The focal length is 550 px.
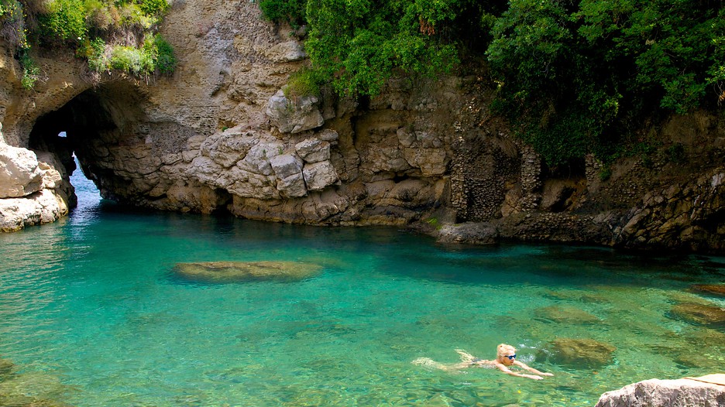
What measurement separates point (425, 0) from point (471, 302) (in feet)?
36.4

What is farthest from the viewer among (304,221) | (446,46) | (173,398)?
(304,221)

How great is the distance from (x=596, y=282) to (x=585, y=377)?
6.59m

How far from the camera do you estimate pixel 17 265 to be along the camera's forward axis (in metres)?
15.6

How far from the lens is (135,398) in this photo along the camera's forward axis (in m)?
7.99

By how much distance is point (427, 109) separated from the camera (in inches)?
906

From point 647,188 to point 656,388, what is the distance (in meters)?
15.6

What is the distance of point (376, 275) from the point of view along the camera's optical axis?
50.5 feet

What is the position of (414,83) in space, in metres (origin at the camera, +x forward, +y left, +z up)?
(23.08, -2.16, 5.04)

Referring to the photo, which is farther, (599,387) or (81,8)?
(81,8)

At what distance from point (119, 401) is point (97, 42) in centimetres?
2013

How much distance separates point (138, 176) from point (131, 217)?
372 cm

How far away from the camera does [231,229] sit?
2317 cm

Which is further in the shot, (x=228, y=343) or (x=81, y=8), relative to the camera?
(x=81, y=8)

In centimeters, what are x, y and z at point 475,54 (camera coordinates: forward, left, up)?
(2214, -452, 599)

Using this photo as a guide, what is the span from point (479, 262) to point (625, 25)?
8.64 meters

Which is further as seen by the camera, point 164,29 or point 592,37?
point 164,29

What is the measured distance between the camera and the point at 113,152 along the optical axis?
2909 cm

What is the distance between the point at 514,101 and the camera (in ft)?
69.7

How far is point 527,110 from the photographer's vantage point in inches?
830

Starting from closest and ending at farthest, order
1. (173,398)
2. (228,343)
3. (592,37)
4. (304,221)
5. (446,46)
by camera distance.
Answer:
(173,398) → (228,343) → (592,37) → (446,46) → (304,221)

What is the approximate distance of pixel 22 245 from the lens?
18.3 meters

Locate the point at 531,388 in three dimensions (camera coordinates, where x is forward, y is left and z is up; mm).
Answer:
(8258, -2534, -2766)
